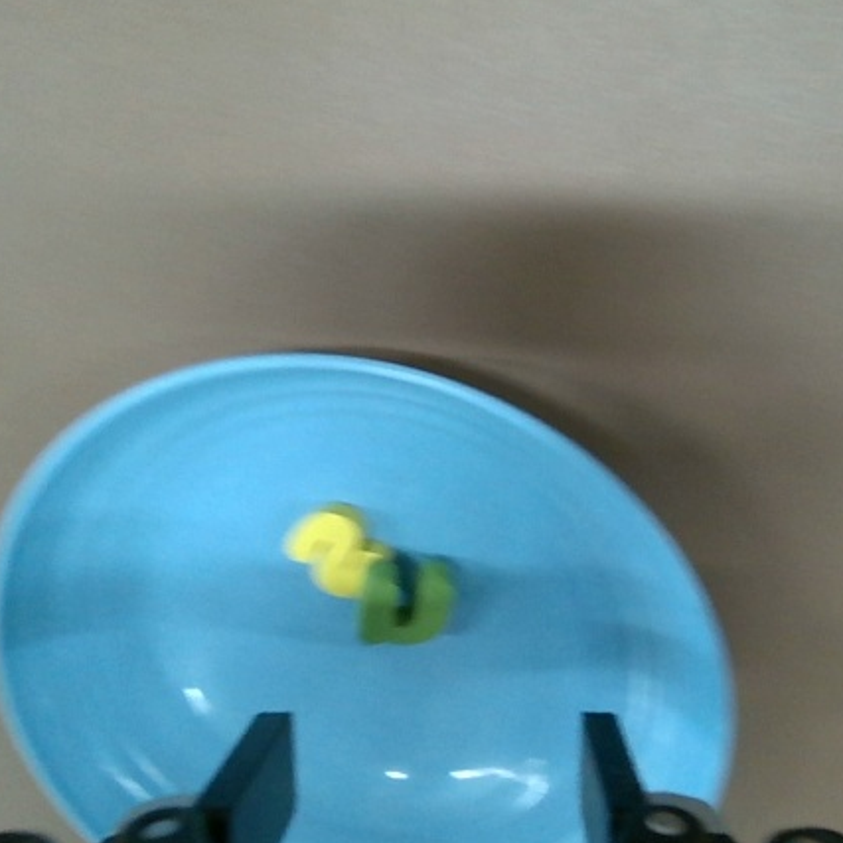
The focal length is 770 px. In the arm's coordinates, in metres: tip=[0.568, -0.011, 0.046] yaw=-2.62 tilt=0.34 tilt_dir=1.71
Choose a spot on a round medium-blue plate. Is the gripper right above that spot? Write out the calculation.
Round medium-blue plate: pixel (145, 668)
Where the gripper would land: (467, 620)
Error right in the picture ≈ -0.096 m
Error up in the picture ≈ -0.021 m
Picture right, in the arm's axes = (cos(yaw), sin(yaw)) = (cos(-2.62), sin(-2.62)) = (-0.867, -0.498)
Picture up, in the arm's axes = (-sin(yaw), cos(yaw)) = (0.498, -0.867)
Move = error right × picture right + error up × picture up = -0.096 × (-0.867, -0.498) + (-0.021) × (0.498, -0.867) = (0.073, 0.066) m
Target = tip + move = (0.568, -0.011) + (0.073, 0.066) = (0.641, 0.055) m
Distance to move = √(0.073² + 0.066²) = 0.098 m
Lined up (within 0.02 m)? 0.098 ≥ 0.02, so no
